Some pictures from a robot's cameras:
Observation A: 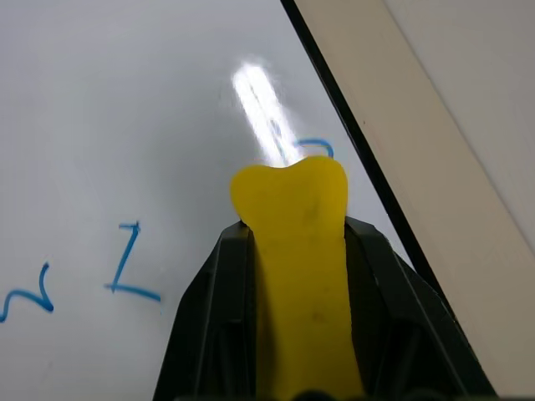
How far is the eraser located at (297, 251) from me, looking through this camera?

8.6 centimetres

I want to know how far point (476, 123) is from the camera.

14.3 centimetres

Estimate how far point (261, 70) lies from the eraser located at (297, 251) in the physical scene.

7.9 centimetres

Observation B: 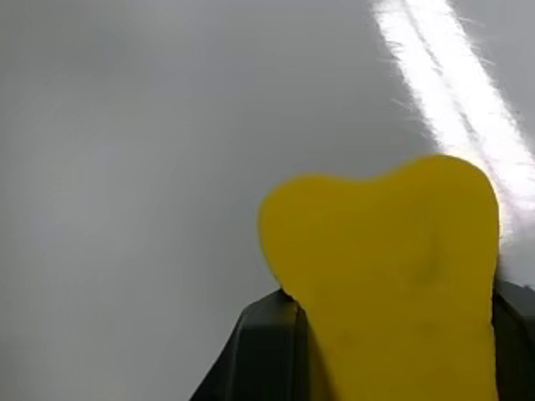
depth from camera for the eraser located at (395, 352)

8.4 centimetres

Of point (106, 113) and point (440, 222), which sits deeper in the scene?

Point (106, 113)

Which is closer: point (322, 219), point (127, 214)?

Point (322, 219)

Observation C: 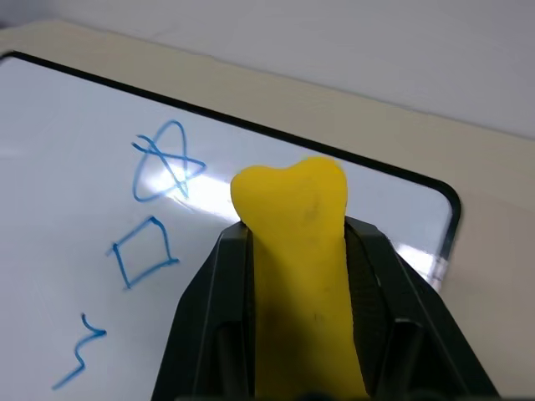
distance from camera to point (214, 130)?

18.3 centimetres

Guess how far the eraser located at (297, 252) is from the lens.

8.9 centimetres

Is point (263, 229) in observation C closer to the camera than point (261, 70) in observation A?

Yes

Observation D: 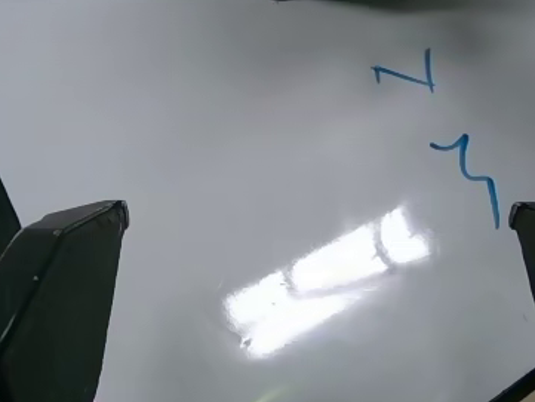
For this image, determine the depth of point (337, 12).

22.6 centimetres

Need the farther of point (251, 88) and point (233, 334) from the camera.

Point (251, 88)

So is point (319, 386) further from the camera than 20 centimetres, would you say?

No

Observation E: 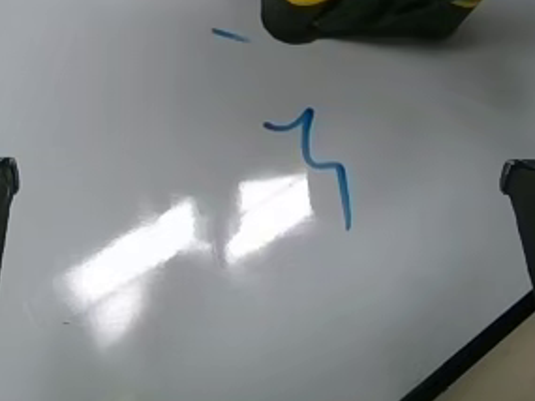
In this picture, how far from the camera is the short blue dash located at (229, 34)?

20.2 centimetres

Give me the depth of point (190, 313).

16.6 centimetres

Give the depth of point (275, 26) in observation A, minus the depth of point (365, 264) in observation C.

5.7 centimetres

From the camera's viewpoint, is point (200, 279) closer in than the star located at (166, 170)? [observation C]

Yes

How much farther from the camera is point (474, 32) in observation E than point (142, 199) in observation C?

5.4 centimetres

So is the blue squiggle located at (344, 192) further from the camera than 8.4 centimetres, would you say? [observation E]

Yes

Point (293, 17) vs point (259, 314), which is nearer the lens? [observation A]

Point (259, 314)

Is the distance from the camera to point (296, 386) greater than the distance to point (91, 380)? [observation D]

Yes

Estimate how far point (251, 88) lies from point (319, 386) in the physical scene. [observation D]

10.0 centimetres

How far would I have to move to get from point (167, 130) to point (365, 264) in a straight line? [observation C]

14.6 centimetres

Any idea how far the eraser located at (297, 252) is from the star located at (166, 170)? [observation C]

11.5 centimetres

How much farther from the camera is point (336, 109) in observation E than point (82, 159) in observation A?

7.5 centimetres

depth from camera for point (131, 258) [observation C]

17.1 centimetres

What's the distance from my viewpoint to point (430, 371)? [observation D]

16.6 centimetres

